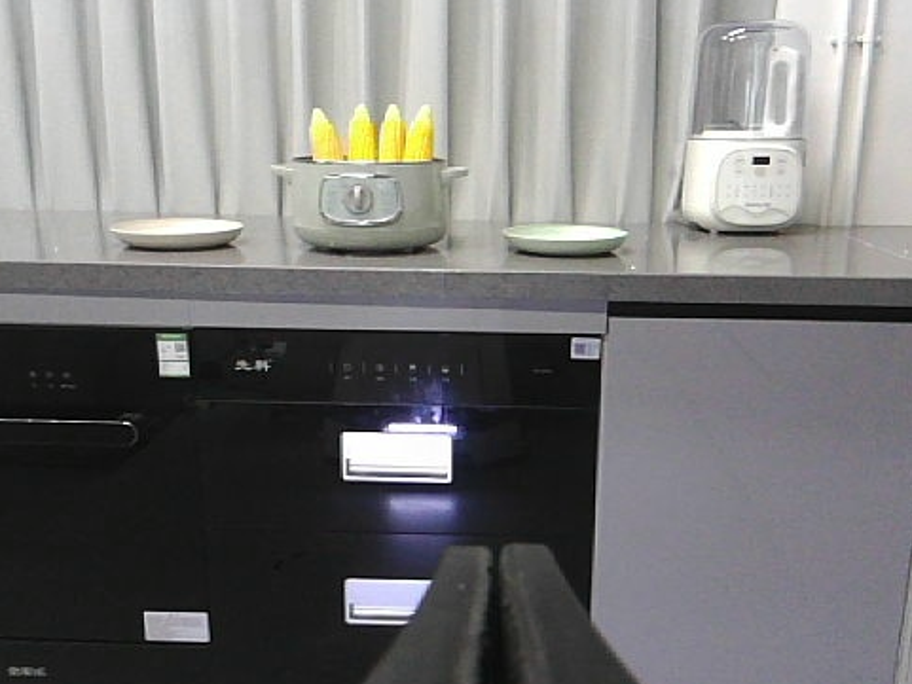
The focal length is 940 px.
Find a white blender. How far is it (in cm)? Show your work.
Position in the image: (746, 154)
Edge pixels: (738, 230), (754, 22)
Size in pixels = sqrt((754 - 738)^2 + (230 - 22)^2) = 209 px
True size: about 36.2 cm
Depth = focal length * true size / size in pixels = 940 * 36.2 / 209 = 162.8 cm
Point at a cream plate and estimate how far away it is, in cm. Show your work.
Position in the image: (167, 234)
Edge pixels: (114, 234), (237, 234)
Size in pixels = 237 - 114 = 123 px
True size: about 17.9 cm
Depth = focal length * true size / size in pixels = 940 * 17.9 / 123 = 136.8 cm
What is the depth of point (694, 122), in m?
1.81
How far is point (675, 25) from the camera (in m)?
1.80
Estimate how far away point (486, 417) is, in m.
1.36
